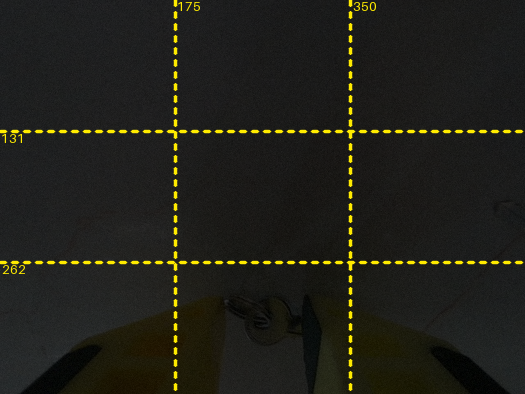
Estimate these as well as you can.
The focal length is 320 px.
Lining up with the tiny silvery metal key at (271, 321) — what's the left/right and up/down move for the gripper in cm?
Needs 0.2cm to the right and 0.6cm down to point at the tiny silvery metal key at (271, 321).
